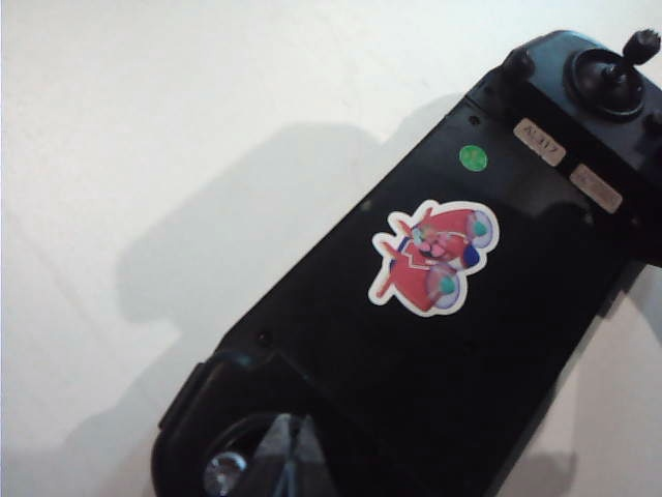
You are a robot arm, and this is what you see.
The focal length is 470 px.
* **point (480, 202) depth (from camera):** 15.7 cm
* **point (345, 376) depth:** 12.7 cm
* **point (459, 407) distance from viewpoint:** 13.2 cm
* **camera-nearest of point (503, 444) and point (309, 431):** point (309, 431)
